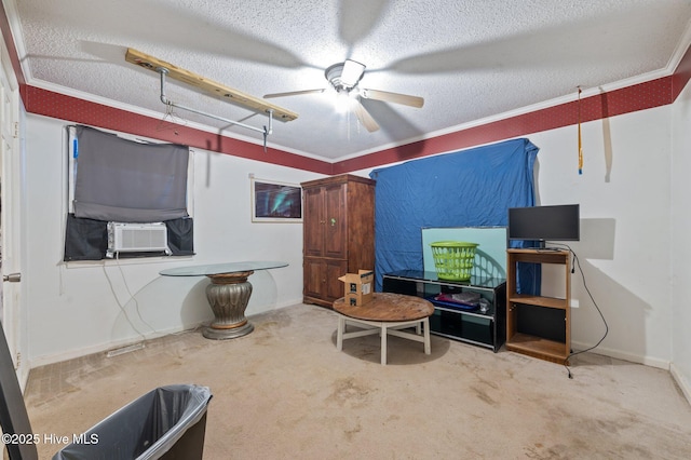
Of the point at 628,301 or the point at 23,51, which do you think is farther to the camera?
the point at 628,301

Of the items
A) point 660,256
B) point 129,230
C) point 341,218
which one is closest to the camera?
point 660,256

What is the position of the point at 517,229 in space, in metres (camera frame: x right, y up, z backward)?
(1.72, 0.01, -2.83)

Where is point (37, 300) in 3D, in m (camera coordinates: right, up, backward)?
(-2.75, -0.63, -2.52)

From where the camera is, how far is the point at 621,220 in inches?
102

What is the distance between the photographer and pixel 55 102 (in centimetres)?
262

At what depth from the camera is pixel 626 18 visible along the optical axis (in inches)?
72.6

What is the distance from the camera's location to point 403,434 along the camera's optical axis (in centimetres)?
167

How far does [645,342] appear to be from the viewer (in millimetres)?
2498

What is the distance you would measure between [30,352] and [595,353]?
5129mm

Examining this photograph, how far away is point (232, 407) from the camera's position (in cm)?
194

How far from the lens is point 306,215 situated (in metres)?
4.68

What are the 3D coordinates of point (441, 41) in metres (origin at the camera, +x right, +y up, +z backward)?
(0.69, 1.36, -2.04)

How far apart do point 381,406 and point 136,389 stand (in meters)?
1.85

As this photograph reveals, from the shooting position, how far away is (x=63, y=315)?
8.66ft

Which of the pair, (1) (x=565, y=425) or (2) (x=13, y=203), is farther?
(2) (x=13, y=203)

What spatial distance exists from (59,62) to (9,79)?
0.43 m

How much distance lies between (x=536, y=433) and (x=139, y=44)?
3.70 metres

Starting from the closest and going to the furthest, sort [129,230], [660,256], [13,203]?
[13,203], [660,256], [129,230]

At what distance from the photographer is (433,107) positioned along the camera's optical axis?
10.2 feet

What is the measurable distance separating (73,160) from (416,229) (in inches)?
153

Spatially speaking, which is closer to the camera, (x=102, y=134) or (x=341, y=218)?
(x=102, y=134)

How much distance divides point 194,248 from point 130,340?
1146mm
